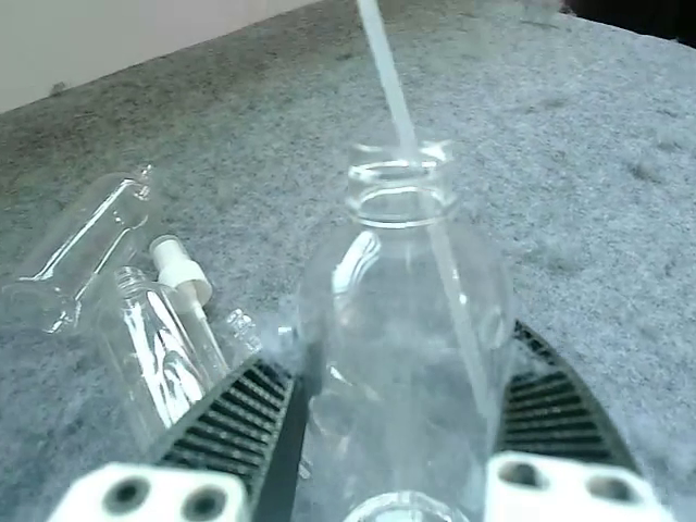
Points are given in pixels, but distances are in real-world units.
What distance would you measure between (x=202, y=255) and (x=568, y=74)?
363mm

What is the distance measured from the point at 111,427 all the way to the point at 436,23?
0.50m

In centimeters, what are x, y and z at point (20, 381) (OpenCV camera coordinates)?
(-14.8, 5.5, 22.3)

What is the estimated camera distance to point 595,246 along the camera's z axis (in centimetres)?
28.5

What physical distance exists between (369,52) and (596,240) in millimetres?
294

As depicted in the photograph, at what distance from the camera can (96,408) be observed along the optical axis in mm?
213

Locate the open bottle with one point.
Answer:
(404, 326)

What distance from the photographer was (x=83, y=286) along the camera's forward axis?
0.26 meters

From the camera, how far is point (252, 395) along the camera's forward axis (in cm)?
10.4

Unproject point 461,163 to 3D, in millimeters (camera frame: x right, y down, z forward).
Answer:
(80, -67, 343)

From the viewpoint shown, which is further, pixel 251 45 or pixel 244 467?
pixel 251 45

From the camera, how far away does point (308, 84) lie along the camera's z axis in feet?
1.40

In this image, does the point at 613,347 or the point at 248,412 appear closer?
the point at 248,412

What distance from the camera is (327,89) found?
16.60 inches

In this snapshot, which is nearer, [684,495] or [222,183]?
[684,495]

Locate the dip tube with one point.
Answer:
(389, 82)

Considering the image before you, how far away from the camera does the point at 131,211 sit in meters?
0.31

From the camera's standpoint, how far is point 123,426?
208 mm

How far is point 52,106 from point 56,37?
0.179 ft
